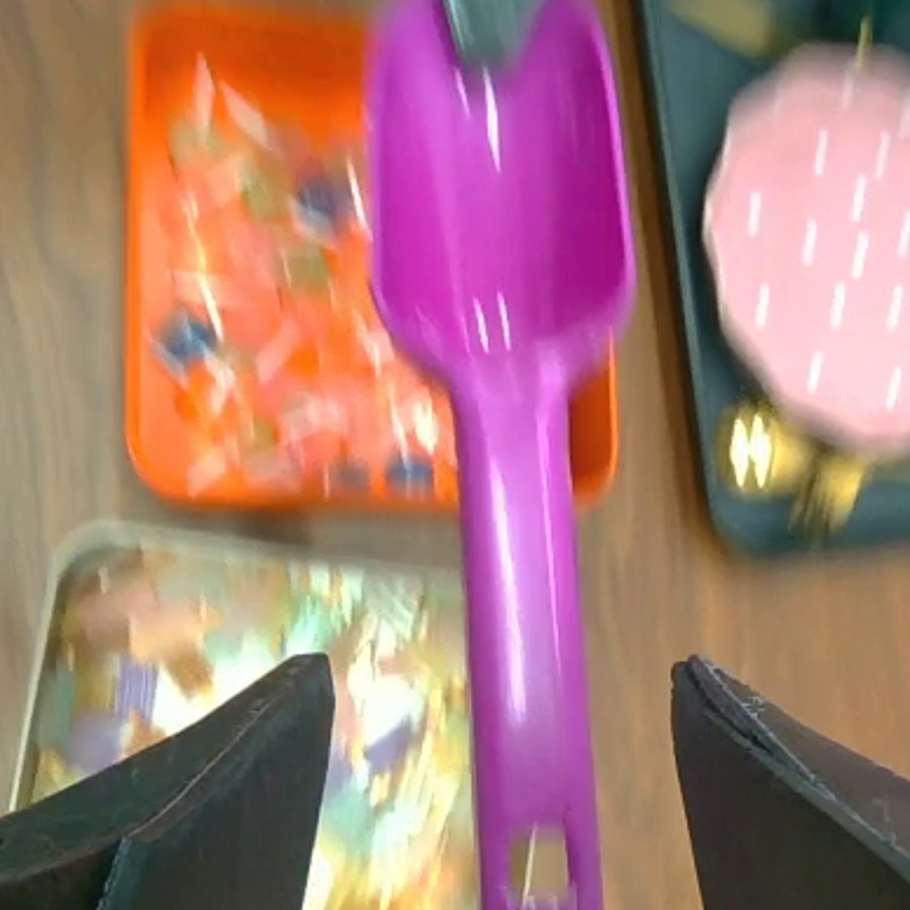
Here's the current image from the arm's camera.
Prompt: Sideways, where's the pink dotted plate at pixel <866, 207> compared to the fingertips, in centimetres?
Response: 18.8 centimetres right

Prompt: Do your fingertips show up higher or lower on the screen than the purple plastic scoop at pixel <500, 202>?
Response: Lower

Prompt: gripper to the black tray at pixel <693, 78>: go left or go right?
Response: Right

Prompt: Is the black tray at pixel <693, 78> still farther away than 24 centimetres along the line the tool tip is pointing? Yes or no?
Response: Yes

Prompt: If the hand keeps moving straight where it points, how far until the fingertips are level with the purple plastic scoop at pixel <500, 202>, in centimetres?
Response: 12.1 centimetres

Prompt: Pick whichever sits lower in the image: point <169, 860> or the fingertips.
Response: Point <169, 860>

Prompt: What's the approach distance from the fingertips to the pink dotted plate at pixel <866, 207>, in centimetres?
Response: 36.7 centimetres

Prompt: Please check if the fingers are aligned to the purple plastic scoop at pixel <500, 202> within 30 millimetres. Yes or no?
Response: Yes

